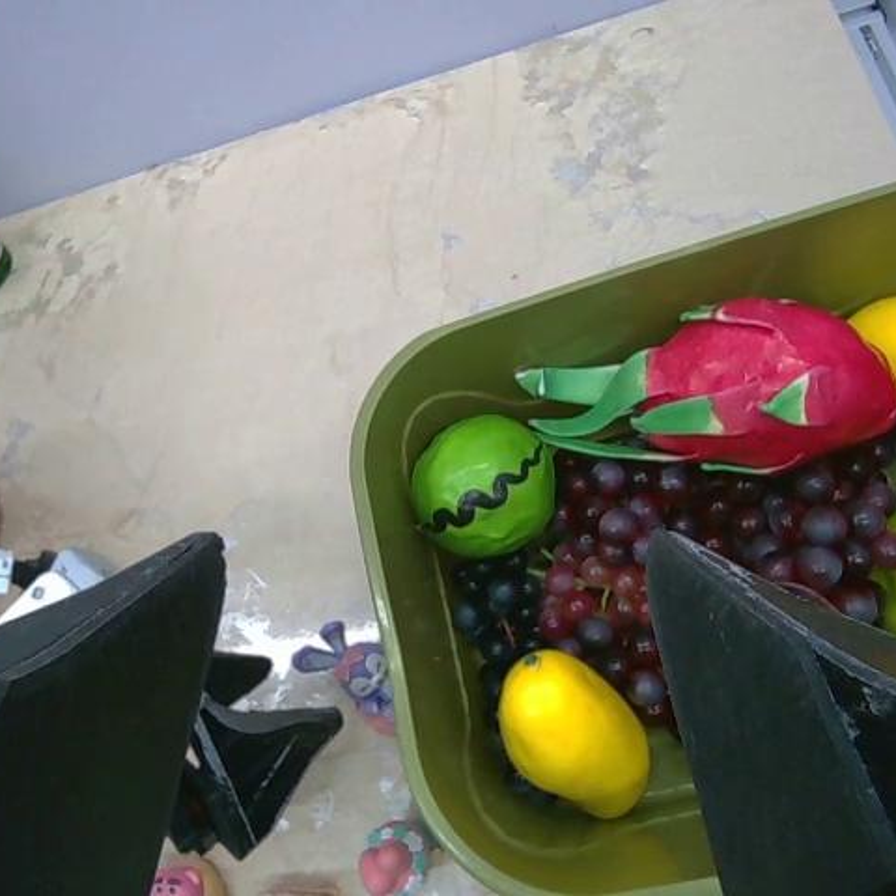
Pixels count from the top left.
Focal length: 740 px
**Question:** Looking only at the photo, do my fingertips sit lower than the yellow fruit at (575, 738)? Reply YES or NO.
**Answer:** NO.

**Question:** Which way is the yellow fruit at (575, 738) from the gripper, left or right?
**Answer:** Right.

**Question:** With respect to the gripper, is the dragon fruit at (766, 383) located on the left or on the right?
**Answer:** Right.

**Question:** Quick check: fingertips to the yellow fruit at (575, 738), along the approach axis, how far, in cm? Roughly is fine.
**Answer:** 4cm.

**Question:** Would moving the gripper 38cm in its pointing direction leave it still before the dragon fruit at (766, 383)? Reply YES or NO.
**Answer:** NO.

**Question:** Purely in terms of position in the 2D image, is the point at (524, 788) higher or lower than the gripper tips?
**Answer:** Lower.

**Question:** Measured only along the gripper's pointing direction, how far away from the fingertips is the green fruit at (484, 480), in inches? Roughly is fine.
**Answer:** 6in.

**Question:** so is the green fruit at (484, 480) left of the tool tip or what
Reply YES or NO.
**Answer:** NO.

